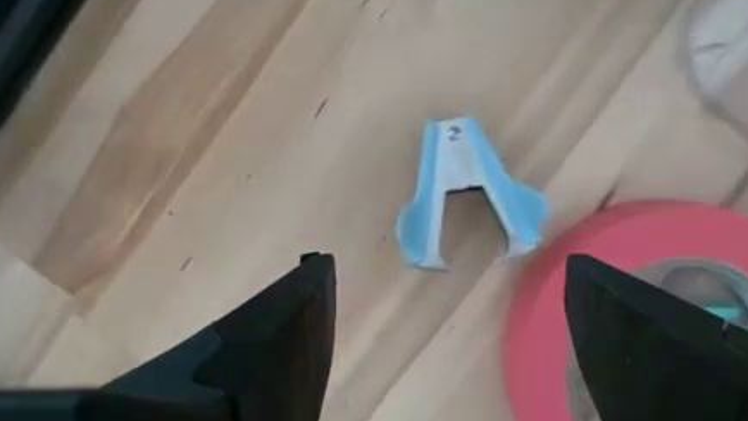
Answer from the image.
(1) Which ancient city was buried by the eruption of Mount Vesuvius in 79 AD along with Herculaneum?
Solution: The city was Pompeii.
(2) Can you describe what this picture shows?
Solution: Open black gripper jaws point toward a small light blue staple remover on a wooden surface, with a pinkish-red ring-shaped object at the right and a clear object in the top right corner.
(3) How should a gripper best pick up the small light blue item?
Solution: Gently squeeze its two sides.
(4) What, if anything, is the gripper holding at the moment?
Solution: The gripper is not holding anything; its jaws are open.
(5) Would you say the light blue stapler remover @ x=455, y=159 is less than 8.3 inches from the gripper's fingertips?
Solution: Yes
